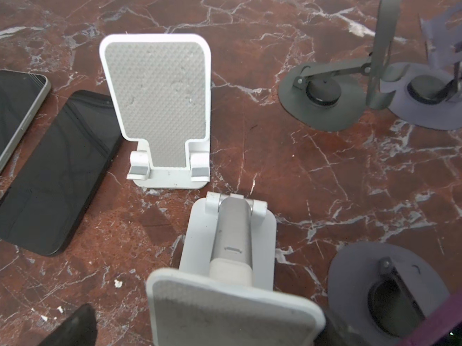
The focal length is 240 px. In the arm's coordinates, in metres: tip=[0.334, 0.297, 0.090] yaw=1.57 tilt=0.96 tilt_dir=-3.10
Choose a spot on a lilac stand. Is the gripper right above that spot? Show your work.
Lilac stand: at (429, 110)
Going straight down, the gripper lands at: (202, 315)
Error right in the image: about 0.215 m
Error up in the image: about 0.166 m
Image right, in the arm's axes = (cos(yaw), sin(yaw)) = (cos(1.57), sin(1.57)) = (0.001, 1.000)
Image up, in the arm's axes = (-sin(yaw), cos(yaw)) = (-1.000, 0.001)
Move = error right * image right + error up * image up = 0.215 * (0.001, 1.000) + 0.166 * (-1.000, 0.001) = (-0.166, 0.215) m
New position = tip + move = (0.334, 0.297) + (-0.166, 0.215) = (0.168, 0.512) m
Length of the move = sqrt((-0.166)^2 + 0.215^2) = 0.272 m
Lined up (within 0.02 m)? 0.272 >= 0.02, so no
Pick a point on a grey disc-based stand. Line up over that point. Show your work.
Grey disc-based stand: at (320, 103)
Going straight down, the gripper lands at: (202, 315)
Error right in the image: about 0.112 m
Error up in the image: about 0.174 m
Image right, in the arm's axes = (cos(yaw), sin(yaw)) = (cos(1.57), sin(1.57)) = (0.001, 1.000)
Image up, in the arm's axes = (-sin(yaw), cos(yaw)) = (-1.000, 0.001)
Move = error right * image right + error up * image up = 0.112 * (0.001, 1.000) + 0.174 * (-1.000, 0.001) = (-0.174, 0.112) m
New position = tip + move = (0.334, 0.297) + (-0.174, 0.112) = (0.160, 0.409) m
Length of the move = sqrt((-0.174)^2 + 0.112^2) = 0.207 m
Lined up to begin with (within 0.02 m)? 0.207 >= 0.02, so no
